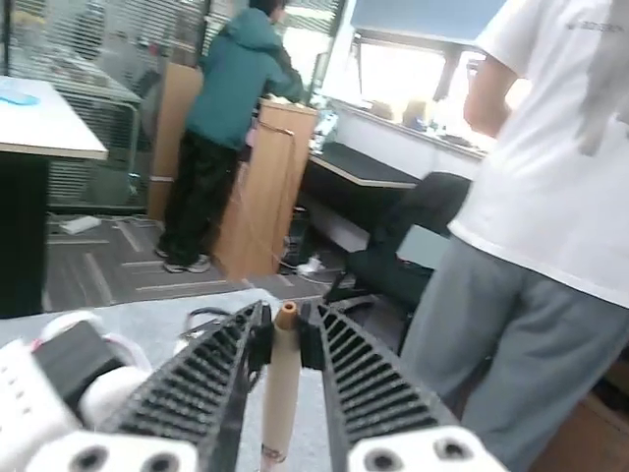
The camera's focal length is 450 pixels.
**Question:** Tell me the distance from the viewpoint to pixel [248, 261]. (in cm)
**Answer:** It's about 209.2 cm away.

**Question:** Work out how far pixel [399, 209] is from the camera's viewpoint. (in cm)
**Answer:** The depth is 181.2 cm.

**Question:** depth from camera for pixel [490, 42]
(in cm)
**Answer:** 69.1 cm.

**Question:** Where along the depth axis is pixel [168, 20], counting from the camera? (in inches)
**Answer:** Close to 87.4 in.

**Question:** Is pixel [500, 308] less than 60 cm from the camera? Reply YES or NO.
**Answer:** NO

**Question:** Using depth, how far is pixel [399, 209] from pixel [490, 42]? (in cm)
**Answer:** I get 114.2 cm.

